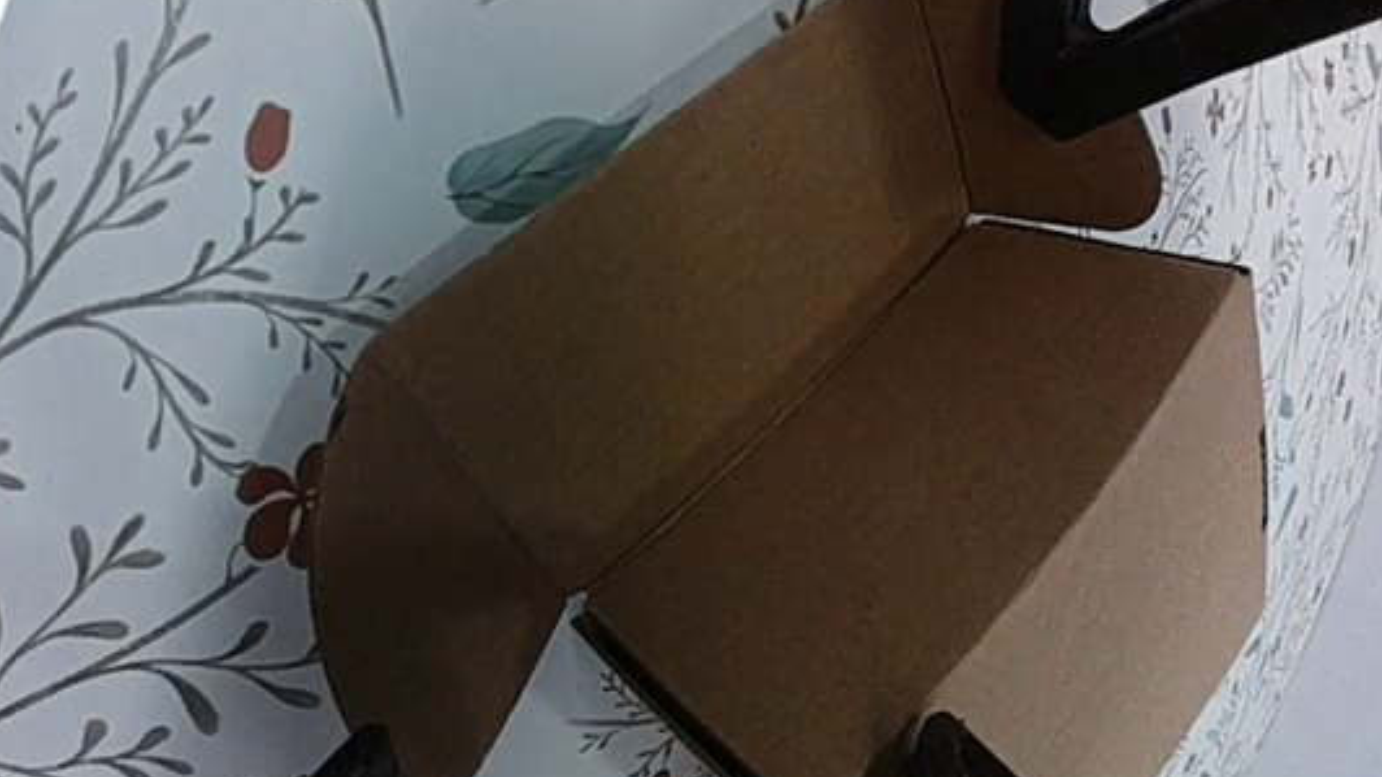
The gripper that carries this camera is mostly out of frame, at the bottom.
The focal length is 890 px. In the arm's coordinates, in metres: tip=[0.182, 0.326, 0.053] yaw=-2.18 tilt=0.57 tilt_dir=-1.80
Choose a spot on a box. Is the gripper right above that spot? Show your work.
Box: at (866, 453)
Spot straight below the gripper: (509, 609)
Error right in the picture ≈ 0.048 m
Error up in the picture ≈ 0.022 m
Picture right, in the arm's axes = (cos(yaw), sin(yaw)) = (cos(-2.18), sin(-2.18)) = (-0.572, -0.820)
Picture up, in the arm's axes = (-sin(yaw), cos(yaw)) = (0.820, -0.572)
Move = error right * picture right + error up * picture up = 0.048 * (-0.572, -0.820) + 0.022 * (0.820, -0.572) = (-0.009, -0.052) m
Target = tip + move = (0.182, 0.326) + (-0.009, -0.052) = (0.173, 0.274) m
Length of the move = sqrt((-0.009)^2 + (-0.052)^2) = 0.053 m
Lined up (within 0.02 m)? 0.053 >= 0.02, so no
